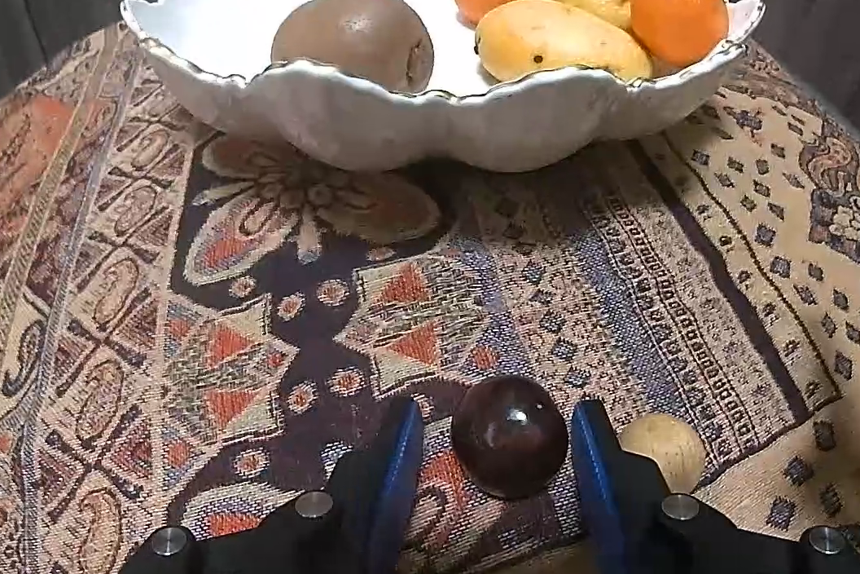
Q: Along the horizontal axis of the image, is the patterned cloth seen at 96,351 left or right of the dark plum?
A: left
Q: Destination is the yellow mango. Moving the dark plum there: closer to the camera or farther from the camera?
A: farther
Q: Toward the patterned cloth seen at 96,351, how far does the brown kiwi seen at 354,39 need to go in each camera direction: left/right, up/down, forward/back? In cm, please.
A: 8.1 to the left, 10.3 down, 2.6 back
Q: In this photo, with respect to the brown kiwi, does the yellow mango appear left or right?
A: right
Q: Looking from the yellow mango in the image, is the dark plum up or down?
A: down
Q: Is the dark plum under 1.5 cm wide?
A: No
